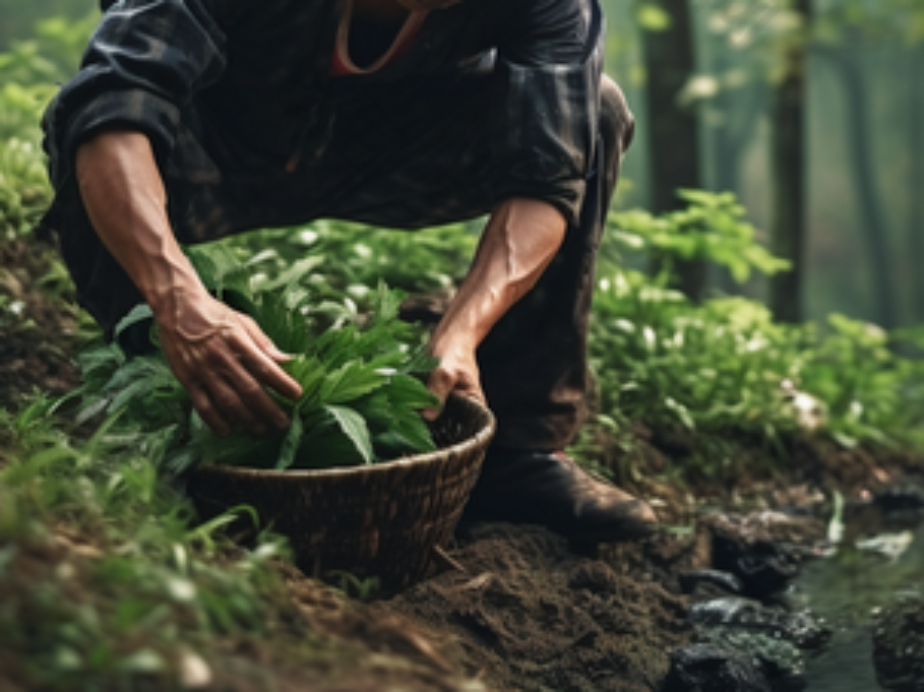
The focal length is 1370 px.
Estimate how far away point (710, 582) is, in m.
3.615
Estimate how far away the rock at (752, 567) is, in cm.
380.7
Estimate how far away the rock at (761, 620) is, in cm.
338.1
